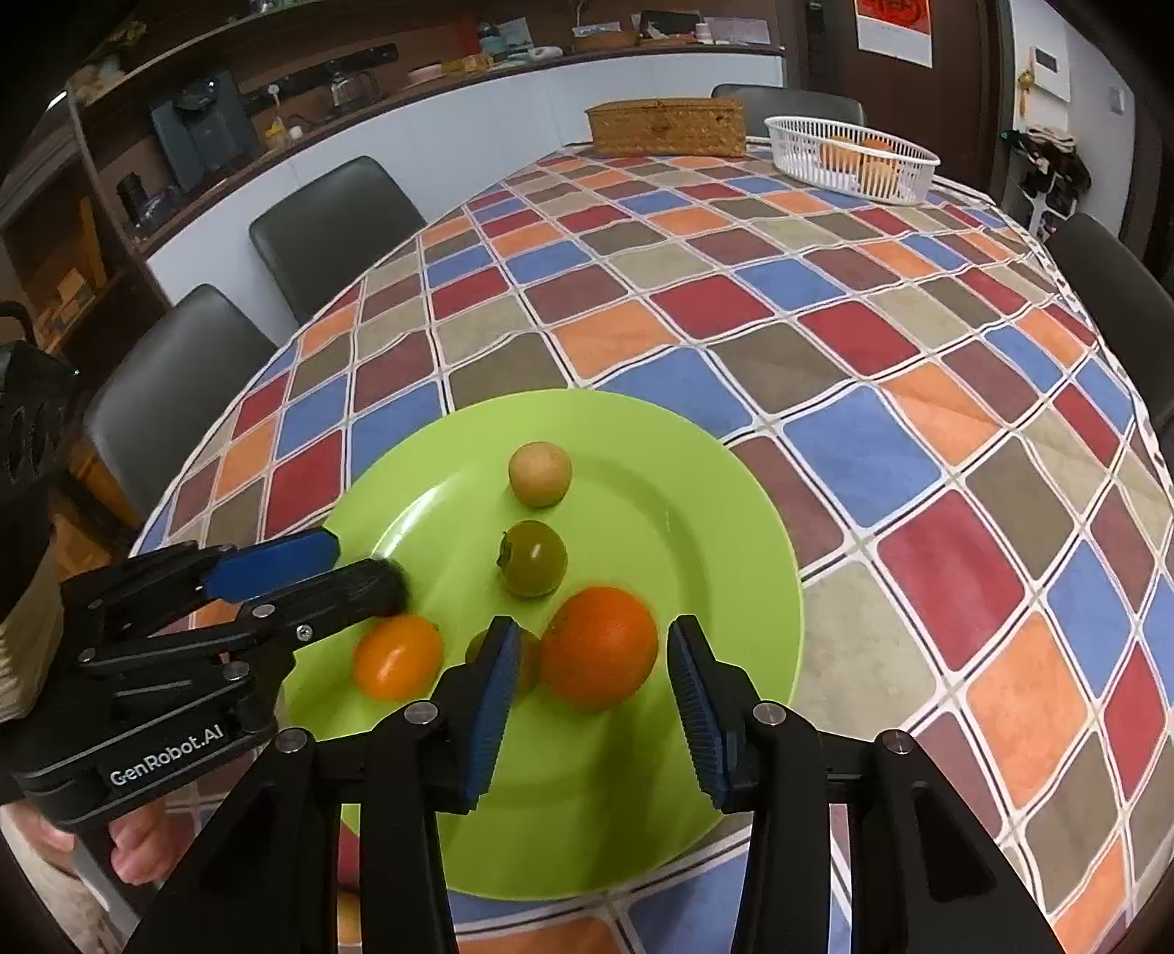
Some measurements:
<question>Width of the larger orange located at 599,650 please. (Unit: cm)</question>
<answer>3.4</answer>
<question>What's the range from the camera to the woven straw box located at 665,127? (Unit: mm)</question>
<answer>521</answer>
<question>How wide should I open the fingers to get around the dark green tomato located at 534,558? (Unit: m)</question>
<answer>0.026</answer>
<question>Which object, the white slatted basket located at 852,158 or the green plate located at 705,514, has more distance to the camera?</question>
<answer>white slatted basket</answer>
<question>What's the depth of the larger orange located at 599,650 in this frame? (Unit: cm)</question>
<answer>12.3</answer>
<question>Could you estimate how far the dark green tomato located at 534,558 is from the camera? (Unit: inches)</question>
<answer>6.4</answer>
